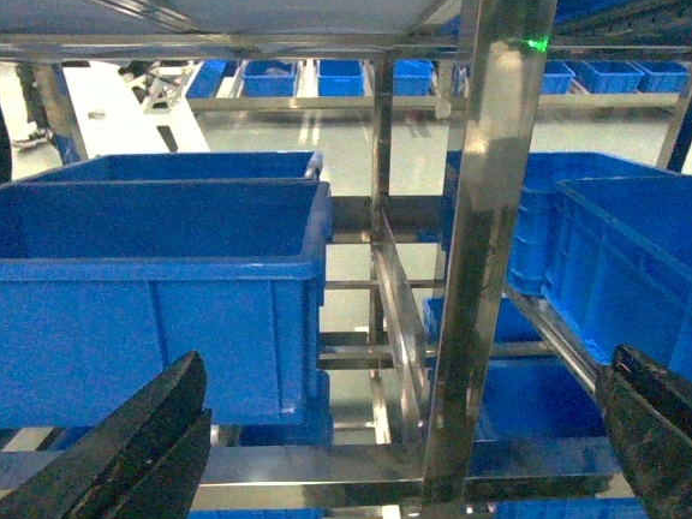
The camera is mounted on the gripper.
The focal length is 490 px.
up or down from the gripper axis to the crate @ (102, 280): down
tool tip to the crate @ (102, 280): 36.0 centimeters
